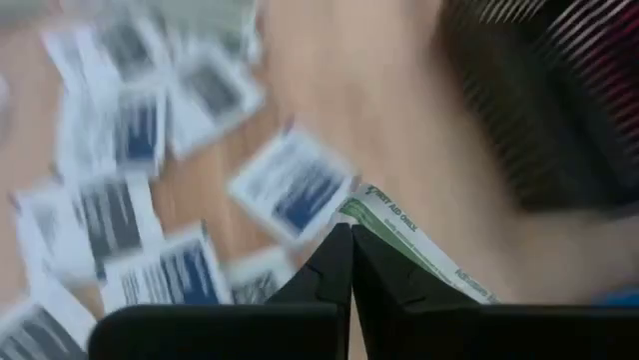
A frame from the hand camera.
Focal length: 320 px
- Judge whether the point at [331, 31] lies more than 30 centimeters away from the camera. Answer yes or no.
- No
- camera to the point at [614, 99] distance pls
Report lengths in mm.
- 195 millimeters
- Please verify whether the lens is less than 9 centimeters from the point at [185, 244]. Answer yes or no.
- No
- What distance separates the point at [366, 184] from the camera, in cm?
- 17.1 centimeters
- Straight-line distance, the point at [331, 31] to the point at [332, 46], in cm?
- 1.2 centimeters
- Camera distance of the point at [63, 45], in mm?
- 177 millimeters
